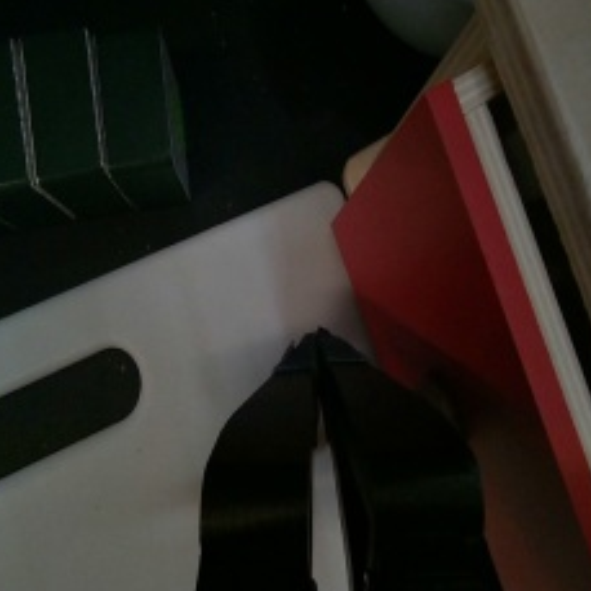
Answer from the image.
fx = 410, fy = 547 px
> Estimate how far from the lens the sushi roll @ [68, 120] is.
I'd estimate 0.121 m.
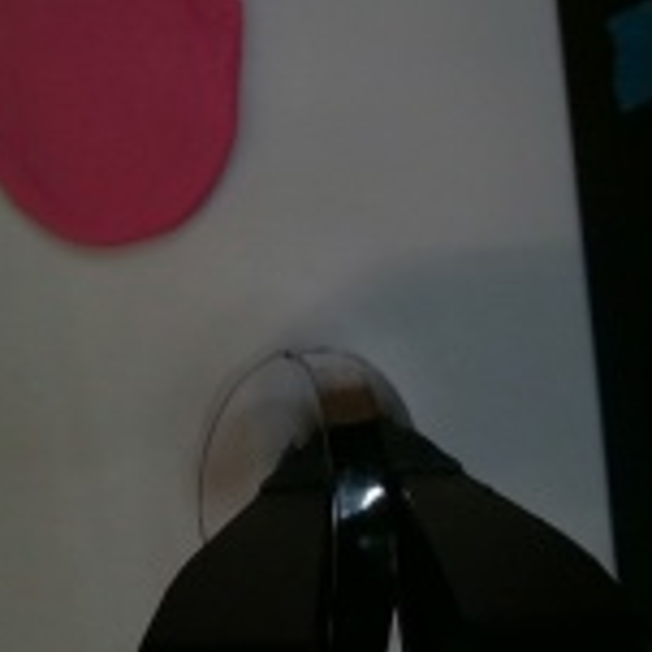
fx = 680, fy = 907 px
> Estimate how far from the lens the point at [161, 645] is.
I'd estimate 0.073 m.
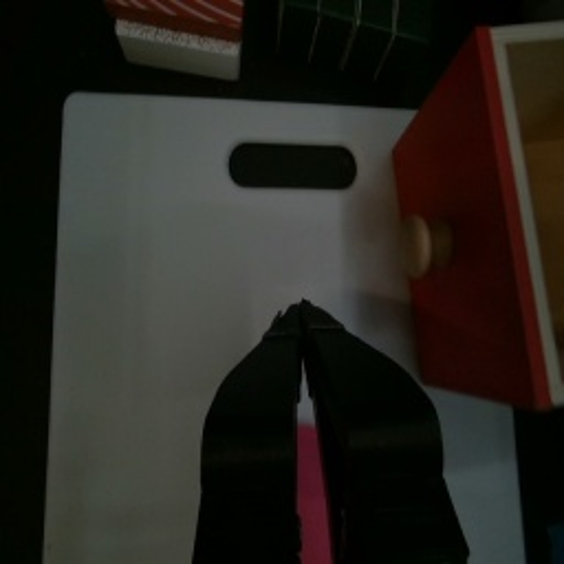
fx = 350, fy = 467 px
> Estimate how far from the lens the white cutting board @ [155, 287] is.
I'd estimate 0.197 m.
